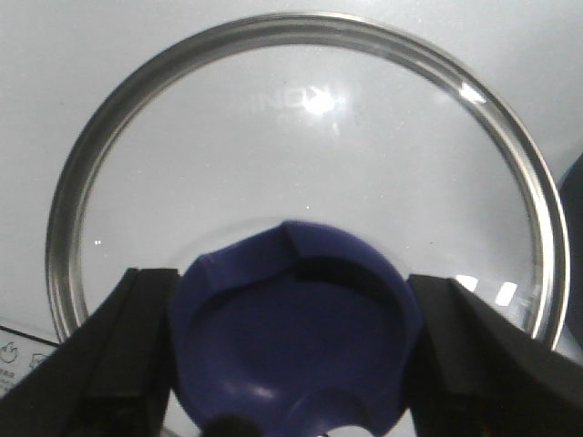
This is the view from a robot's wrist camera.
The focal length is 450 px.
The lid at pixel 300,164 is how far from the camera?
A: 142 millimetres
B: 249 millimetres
B: 249 millimetres
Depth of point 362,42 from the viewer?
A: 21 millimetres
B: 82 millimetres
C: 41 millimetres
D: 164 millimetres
D: 164 millimetres
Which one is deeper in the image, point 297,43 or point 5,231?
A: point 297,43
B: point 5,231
B: point 5,231
